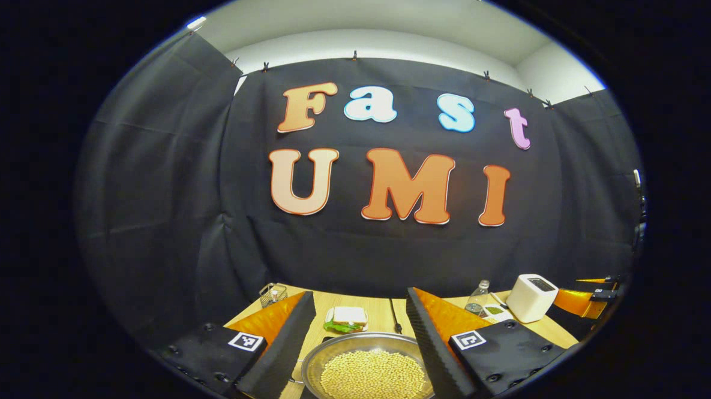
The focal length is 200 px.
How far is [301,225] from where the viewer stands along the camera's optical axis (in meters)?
0.783

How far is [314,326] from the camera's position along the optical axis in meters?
0.471

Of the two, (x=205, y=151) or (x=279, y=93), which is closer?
(x=205, y=151)

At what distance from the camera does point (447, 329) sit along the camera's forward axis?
0.238 ft

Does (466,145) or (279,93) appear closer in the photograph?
(466,145)

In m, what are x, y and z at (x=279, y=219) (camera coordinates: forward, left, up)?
(0.797, 0.334, -0.099)

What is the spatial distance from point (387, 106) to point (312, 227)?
27.00 inches

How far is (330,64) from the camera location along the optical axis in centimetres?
85.9

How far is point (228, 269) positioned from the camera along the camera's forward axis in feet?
2.244

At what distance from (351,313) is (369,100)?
3.224 feet

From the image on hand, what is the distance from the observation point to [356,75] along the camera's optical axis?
0.819m

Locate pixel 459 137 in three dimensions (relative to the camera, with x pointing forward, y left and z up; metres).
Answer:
(0.693, -0.445, 0.306)

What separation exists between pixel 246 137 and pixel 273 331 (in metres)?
1.018

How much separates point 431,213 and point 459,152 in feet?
1.035

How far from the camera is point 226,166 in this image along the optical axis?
2.502 feet

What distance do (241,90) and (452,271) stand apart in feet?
5.300

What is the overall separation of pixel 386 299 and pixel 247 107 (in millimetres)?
1322

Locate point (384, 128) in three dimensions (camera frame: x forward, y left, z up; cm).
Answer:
(74.7, -12.3, 33.9)

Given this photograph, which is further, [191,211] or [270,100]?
[270,100]

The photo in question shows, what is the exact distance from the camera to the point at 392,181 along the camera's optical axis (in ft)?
2.374

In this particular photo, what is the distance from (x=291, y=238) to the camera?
2.604 ft
